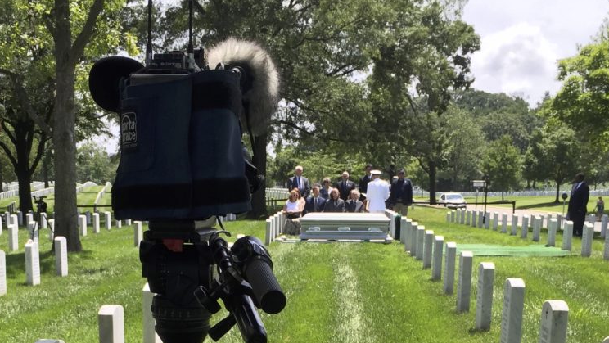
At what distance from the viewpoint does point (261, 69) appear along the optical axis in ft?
9.69

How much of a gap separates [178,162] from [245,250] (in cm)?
54

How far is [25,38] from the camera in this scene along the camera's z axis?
44.3 feet

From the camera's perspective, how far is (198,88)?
8.06ft

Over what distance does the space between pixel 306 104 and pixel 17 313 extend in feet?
64.4

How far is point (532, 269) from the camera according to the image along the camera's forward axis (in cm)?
978

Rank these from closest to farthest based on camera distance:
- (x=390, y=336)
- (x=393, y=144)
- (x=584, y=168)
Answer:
(x=390, y=336), (x=393, y=144), (x=584, y=168)

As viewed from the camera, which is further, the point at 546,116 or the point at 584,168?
the point at 584,168

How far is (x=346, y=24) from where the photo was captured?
23.1m

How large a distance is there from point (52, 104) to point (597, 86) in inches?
926

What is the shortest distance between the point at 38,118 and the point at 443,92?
27.2 m

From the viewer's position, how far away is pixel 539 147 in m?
55.0

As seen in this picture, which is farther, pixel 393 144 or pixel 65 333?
pixel 393 144

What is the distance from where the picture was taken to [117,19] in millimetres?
21355

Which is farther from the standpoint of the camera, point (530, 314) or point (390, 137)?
point (390, 137)

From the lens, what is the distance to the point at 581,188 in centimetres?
1618

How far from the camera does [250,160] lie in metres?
2.78

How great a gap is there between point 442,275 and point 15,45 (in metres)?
12.1

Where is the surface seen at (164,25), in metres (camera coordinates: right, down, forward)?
(-6.15, -6.38, 23.70)

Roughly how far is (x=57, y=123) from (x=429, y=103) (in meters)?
28.2

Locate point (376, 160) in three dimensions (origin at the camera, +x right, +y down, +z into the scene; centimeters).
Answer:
(391, -58, 2950)

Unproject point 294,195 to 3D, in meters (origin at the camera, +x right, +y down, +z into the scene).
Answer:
(-0.30, 0.69, 15.68)

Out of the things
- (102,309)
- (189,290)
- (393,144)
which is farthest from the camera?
(393,144)
